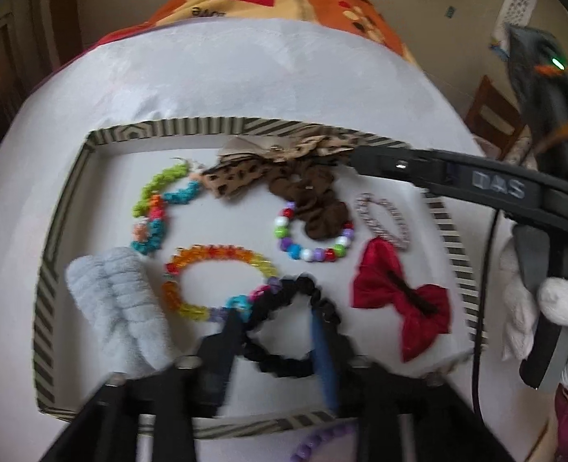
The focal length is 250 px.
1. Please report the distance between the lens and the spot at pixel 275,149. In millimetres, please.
About 218 millimetres
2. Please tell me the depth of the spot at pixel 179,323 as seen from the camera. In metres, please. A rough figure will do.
About 0.14 metres
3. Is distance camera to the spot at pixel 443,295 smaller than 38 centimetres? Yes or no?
Yes
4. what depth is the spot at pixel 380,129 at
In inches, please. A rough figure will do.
About 12 inches
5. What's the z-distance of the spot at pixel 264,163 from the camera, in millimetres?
About 205 millimetres
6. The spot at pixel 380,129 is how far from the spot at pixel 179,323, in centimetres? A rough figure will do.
About 33 centimetres
